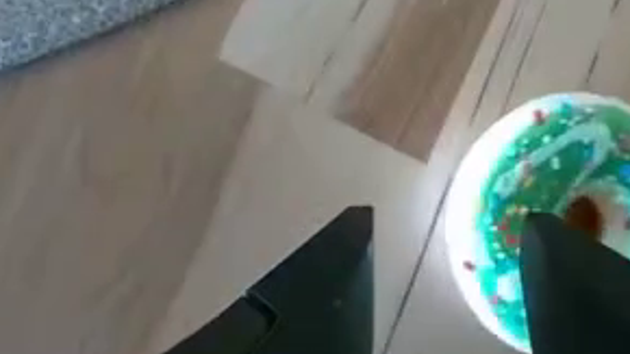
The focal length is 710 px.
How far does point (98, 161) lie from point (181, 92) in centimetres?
1.8

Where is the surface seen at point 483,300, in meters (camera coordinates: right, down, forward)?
(0.030, 0.022, 0.126)

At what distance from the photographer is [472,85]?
0.455 feet

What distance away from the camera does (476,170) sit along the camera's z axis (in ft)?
0.41

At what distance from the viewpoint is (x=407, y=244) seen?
137 millimetres

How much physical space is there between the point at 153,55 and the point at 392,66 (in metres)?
0.04

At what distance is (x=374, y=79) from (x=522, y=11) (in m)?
0.04

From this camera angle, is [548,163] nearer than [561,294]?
No

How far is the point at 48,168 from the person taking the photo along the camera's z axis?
125mm

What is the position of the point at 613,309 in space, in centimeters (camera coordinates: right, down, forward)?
(3.1, 1.4, 7.2)

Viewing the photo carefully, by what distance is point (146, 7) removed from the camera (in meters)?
0.13

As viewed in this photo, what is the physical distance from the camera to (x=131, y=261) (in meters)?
0.13

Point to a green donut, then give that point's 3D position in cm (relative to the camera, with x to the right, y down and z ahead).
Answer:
(581,203), at (4.9, 0.5, 12.6)

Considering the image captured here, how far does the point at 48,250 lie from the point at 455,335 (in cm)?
7.6

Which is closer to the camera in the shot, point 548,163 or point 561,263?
point 561,263

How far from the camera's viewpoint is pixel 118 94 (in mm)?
126

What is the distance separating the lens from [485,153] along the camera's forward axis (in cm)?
12.6
